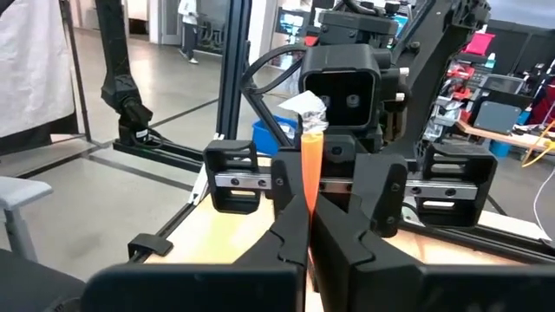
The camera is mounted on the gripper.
Let me know the depth of pixel (87, 262). In cm, please. A rough figure will do. Say it as you would aloud.
one hundred thirty-two centimetres
Let me know the depth of pixel (481, 101). In cm, please. A rough figure will do. Say it as you would aloud.
one hundred eighty-five centimetres
Let me know the depth of pixel (249, 158). In cm, please. A rough figure will do. Say it as you would aloud.
twenty centimetres
Let me know the depth of pixel (46, 228). In cm, please. A rough figure will do. Say it as you would aloud.
one hundred forty-six centimetres
